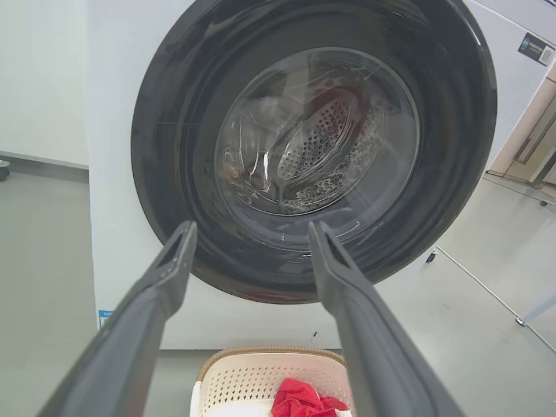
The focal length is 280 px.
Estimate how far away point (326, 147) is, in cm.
44.6
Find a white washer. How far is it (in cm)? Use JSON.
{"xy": [238, 51], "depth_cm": 30.6}
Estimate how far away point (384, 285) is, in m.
0.581
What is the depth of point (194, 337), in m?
0.601
